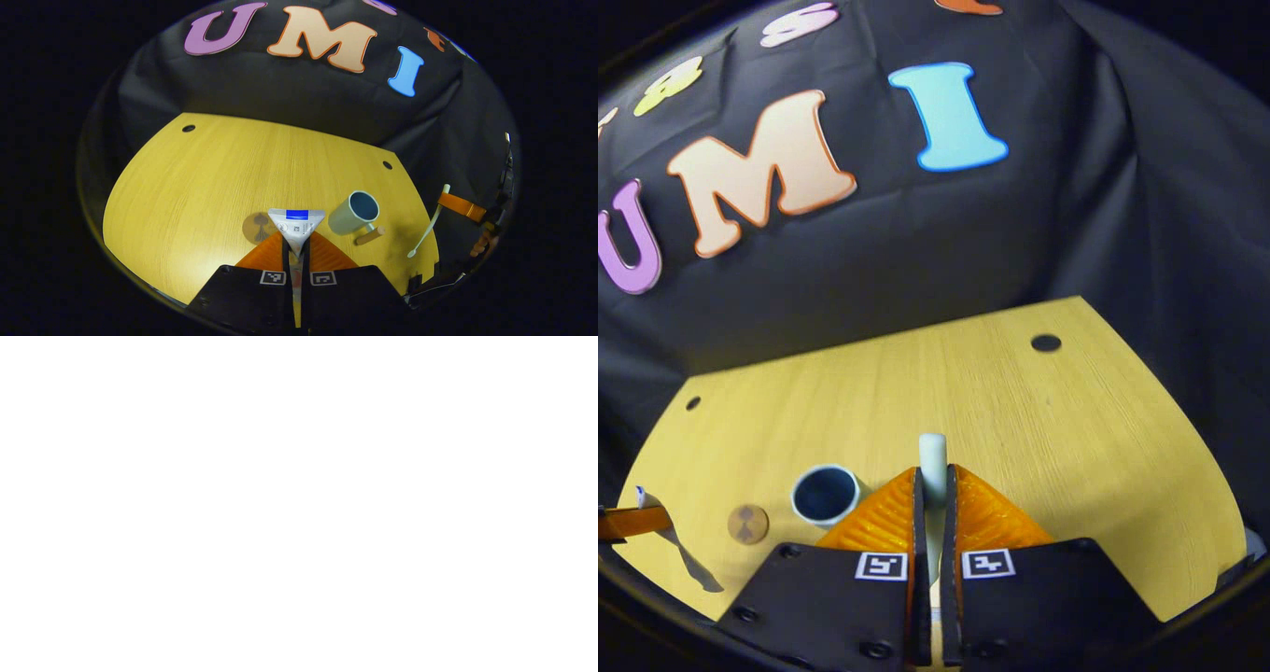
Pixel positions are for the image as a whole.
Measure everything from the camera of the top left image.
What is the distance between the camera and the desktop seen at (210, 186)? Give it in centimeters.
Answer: 30.4
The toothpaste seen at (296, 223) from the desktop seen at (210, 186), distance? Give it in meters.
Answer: 0.276
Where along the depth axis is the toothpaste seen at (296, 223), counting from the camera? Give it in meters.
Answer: 0.119
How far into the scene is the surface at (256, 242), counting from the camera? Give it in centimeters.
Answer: 25.1
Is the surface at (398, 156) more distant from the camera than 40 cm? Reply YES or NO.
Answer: YES.
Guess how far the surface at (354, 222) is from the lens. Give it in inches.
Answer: 9.7
